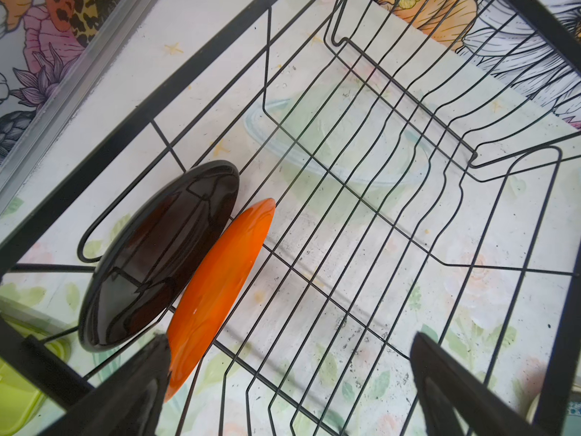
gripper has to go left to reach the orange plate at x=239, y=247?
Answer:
yes
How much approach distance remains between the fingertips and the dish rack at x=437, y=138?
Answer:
30.9 centimeters
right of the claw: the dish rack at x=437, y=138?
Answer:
yes
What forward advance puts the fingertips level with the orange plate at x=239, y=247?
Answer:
8.6 centimeters
